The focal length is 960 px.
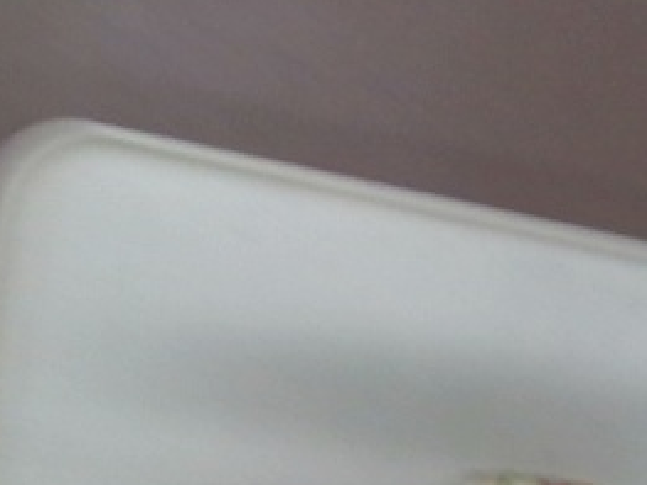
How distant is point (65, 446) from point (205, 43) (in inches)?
6.00

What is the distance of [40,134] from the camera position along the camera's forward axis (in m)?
0.342

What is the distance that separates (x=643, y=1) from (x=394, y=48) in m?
0.088

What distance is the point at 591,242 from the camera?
0.339 m

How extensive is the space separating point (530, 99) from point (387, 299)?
3.40 inches

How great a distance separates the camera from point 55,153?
13.41 inches

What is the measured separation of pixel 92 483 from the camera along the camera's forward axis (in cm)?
34.8

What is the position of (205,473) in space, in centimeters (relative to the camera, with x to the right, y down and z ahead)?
(-4.3, 8.5, 34.7)

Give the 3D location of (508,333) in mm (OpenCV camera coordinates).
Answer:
(67, 33, 341)

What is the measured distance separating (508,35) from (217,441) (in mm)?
177

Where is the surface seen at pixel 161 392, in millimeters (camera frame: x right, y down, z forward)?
(-58, 55, 345)

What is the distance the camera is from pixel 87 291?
1.127 ft

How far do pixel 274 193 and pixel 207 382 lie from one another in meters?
0.072

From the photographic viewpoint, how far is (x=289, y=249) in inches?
13.44

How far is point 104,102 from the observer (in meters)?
0.342

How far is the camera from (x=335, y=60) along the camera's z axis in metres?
0.339

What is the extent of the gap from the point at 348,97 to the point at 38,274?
0.126 m

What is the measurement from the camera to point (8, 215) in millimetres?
342
